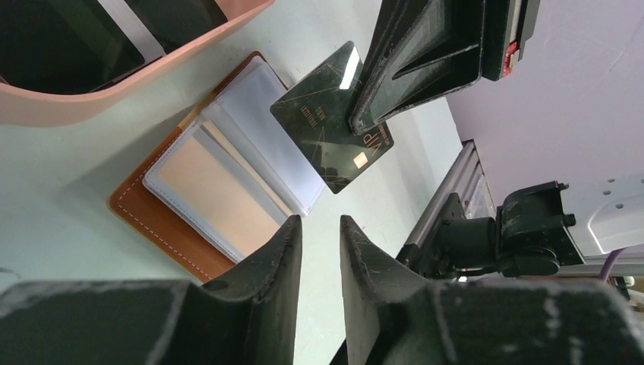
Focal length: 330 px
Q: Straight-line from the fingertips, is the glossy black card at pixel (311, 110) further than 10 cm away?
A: no
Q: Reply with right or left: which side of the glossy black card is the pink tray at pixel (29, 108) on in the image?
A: left
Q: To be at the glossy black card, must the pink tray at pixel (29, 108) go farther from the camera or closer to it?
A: farther
